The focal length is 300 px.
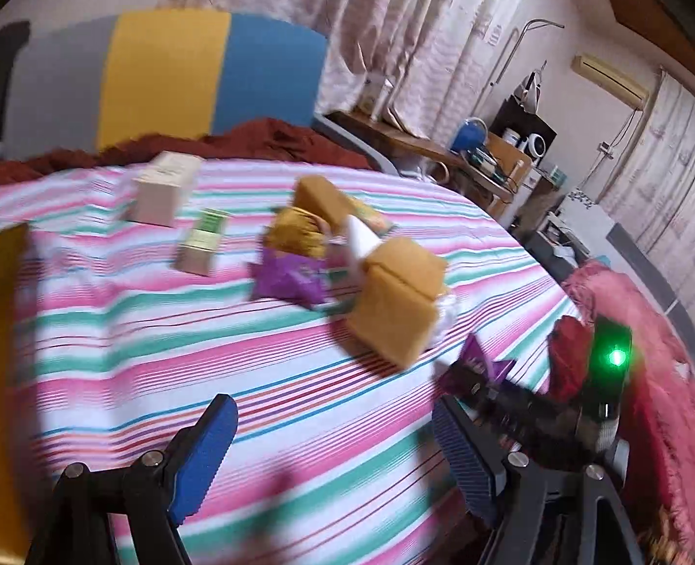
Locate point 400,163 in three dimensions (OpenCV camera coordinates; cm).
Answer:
(23.0, -51.3, 120.2)

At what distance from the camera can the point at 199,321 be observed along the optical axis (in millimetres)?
209

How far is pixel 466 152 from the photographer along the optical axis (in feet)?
5.780

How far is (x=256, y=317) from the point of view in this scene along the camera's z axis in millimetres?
234

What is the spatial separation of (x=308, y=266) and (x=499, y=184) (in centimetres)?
182.9

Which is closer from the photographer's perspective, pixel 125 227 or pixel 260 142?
pixel 125 227

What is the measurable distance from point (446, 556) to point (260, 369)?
0.197 m

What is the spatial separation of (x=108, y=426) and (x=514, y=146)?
8.678 feet

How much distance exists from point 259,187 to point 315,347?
279 mm

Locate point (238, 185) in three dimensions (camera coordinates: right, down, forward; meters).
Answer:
(-0.152, -0.141, 0.392)

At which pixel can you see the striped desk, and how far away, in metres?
(146, 344), 0.174 metres

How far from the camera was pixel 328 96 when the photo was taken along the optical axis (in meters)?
1.132

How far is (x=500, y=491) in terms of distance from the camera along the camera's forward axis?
2.32 inches

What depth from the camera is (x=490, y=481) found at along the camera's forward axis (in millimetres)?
61

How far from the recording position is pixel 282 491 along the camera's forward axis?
0.142 metres

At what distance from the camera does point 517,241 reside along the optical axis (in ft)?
8.181

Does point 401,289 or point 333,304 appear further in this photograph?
point 333,304
